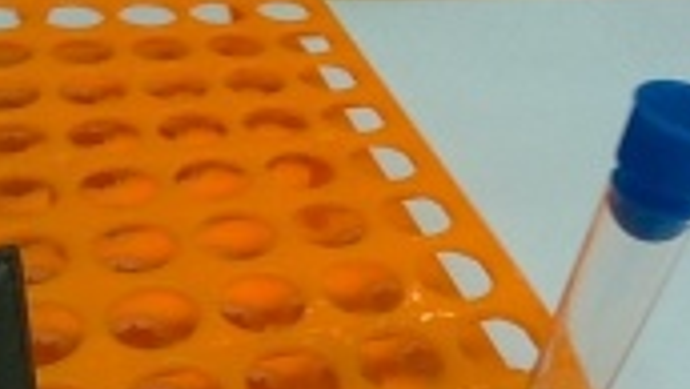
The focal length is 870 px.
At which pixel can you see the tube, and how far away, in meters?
[627, 274], 0.135 meters

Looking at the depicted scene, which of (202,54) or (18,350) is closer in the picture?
(18,350)

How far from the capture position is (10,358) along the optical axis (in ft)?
0.270

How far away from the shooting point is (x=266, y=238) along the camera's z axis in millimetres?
203

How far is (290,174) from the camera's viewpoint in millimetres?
230

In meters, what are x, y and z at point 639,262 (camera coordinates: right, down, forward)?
(0.045, 0.011, 0.132)

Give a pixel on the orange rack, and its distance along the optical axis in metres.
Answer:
(214, 350), 0.170 metres

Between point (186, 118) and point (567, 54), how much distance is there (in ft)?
0.762

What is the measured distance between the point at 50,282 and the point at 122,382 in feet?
0.105

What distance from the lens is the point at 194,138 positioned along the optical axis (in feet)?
0.772

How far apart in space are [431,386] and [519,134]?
0.642ft

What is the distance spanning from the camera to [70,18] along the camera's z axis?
29.3cm

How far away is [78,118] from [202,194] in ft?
0.138

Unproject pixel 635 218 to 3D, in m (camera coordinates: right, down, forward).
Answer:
(0.043, 0.004, 0.129)

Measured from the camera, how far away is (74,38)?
26.3cm

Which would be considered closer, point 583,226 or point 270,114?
point 270,114

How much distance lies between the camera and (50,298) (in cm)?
17.6

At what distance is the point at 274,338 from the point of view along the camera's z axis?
17.5 centimetres

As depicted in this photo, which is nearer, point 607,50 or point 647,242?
point 647,242
